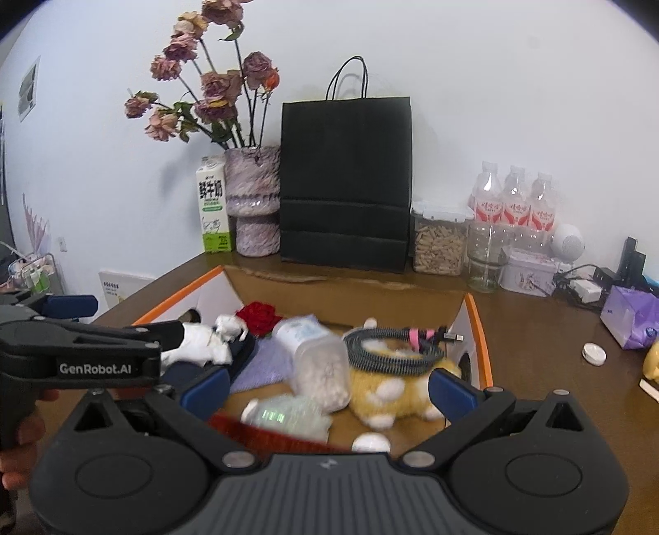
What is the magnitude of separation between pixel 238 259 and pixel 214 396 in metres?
0.591

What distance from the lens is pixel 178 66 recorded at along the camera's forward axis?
454 mm

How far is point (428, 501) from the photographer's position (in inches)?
1.68

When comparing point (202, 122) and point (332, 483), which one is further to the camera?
point (202, 122)

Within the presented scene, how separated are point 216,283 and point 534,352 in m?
0.443

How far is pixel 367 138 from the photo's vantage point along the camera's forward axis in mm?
495

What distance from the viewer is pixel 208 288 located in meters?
0.383

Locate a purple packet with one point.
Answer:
(630, 317)

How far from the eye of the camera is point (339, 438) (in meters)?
0.234

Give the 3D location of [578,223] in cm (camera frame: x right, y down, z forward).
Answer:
(56.1, -16.7, 51.0)

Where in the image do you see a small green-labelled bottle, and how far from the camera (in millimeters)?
(284, 416), 198 millimeters

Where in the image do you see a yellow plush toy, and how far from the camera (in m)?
(396, 391), 0.228 m

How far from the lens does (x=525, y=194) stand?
1.697 feet

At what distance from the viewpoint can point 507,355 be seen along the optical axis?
1.117 ft

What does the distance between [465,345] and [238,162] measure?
540 millimetres

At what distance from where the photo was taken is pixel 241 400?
0.284 m

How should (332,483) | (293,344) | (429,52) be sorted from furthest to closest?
1. (429,52)
2. (293,344)
3. (332,483)

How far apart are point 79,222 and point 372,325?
1424 millimetres

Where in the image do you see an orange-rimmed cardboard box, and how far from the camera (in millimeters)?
(478, 329), 262 millimeters

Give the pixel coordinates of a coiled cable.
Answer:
(391,350)

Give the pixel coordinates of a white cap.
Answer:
(594, 354)

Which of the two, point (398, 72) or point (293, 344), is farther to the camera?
point (398, 72)

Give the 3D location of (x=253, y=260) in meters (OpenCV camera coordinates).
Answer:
(-0.170, -0.079, 0.655)
